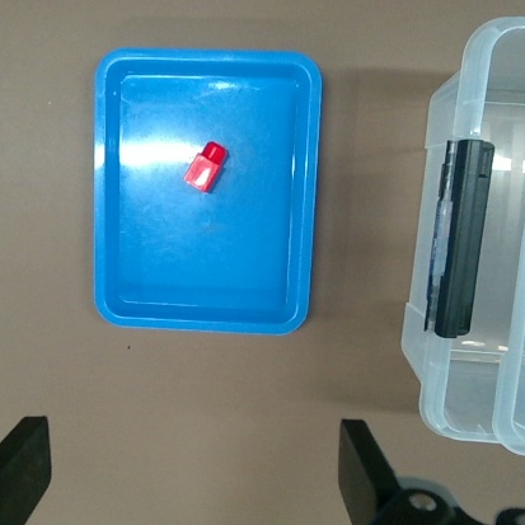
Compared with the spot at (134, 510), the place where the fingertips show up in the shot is higher.
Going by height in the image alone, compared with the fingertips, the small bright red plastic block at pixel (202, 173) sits higher.
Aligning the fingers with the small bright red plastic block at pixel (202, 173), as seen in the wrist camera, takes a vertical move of 12.9cm up.
